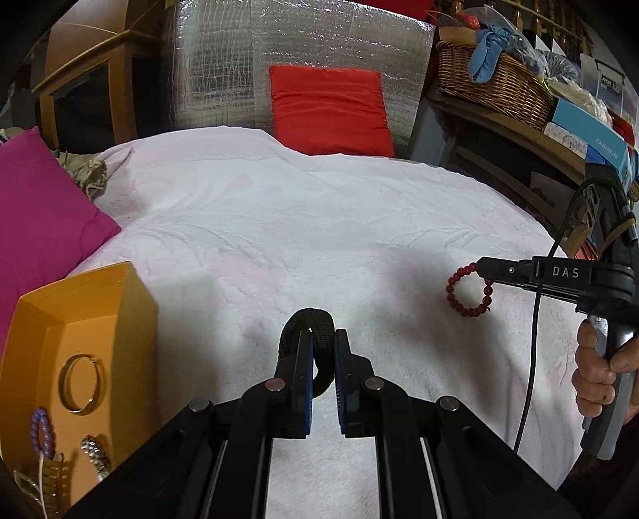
Q: The red cushion located at column 331, row 106 to point column 408, row 336, how far (millimeters)? Number only.
A: 733
Q: Point column 338, row 107 to the white bedspread located at column 299, row 224, how far (millimeters)? Number only.
A: 578
Q: Point column 248, row 82 to point column 293, row 165, how far (millimeters)? Number only.
A: 562
Q: Point column 378, row 180 to point column 308, row 478, how far (millimeters)? Number only.
A: 483
Q: From this vantage point, how far off is the white bedspread located at column 299, row 224 (millimeters)? Number only.
A: 318
Q: Hey, which is nearer the camera, point column 293, row 165 or the red cushion located at column 331, row 106?
A: point column 293, row 165
